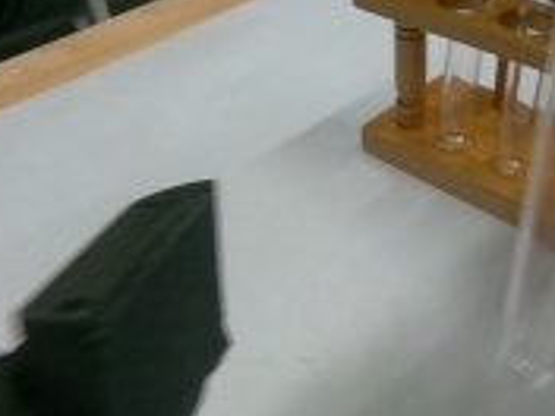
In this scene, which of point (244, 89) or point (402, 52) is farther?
point (244, 89)

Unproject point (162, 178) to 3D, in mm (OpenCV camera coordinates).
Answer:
(-54, -15, 345)

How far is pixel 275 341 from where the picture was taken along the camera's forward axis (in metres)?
0.258

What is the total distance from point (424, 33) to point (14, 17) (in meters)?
1.980

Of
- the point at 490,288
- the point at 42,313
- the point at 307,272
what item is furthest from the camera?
the point at 307,272

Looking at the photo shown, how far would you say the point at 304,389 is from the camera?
0.240 meters

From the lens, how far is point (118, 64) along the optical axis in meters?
0.439

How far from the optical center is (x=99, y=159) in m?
0.364

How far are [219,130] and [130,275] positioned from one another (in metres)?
0.298

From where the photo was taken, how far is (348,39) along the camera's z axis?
0.433 m

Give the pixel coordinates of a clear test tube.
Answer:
(553, 215)

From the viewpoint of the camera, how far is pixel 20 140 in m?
0.387

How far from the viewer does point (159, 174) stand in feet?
1.137

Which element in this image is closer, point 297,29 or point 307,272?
point 307,272

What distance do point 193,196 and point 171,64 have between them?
34.9cm

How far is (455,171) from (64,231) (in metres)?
0.176

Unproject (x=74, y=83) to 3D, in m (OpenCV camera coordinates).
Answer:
(-0.117, -0.074, 0.429)

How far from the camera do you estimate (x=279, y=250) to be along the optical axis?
295 mm
